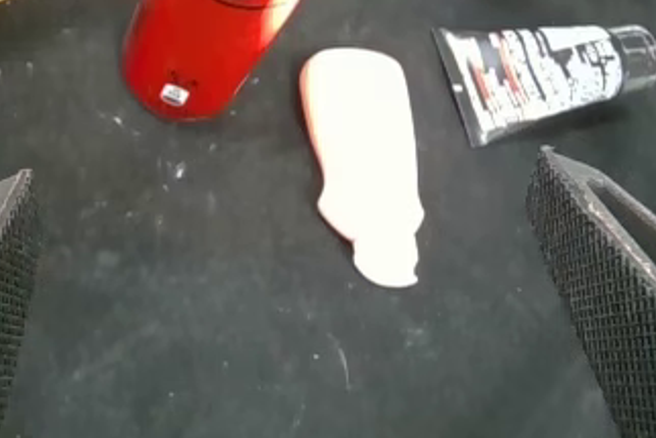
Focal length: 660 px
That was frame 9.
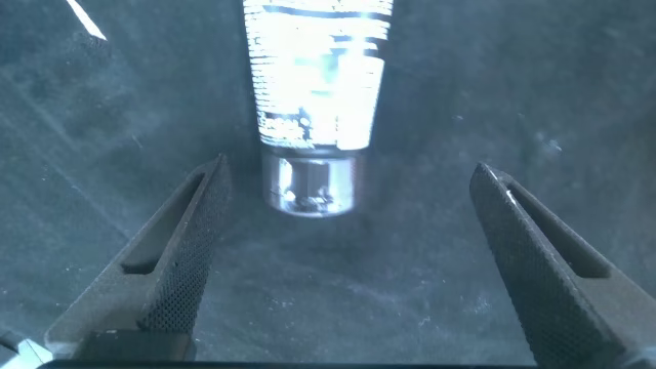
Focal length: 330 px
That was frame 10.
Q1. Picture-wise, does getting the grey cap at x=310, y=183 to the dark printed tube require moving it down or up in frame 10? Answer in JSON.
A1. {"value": "up"}

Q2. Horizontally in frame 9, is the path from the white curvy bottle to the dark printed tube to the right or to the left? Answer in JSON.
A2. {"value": "right"}

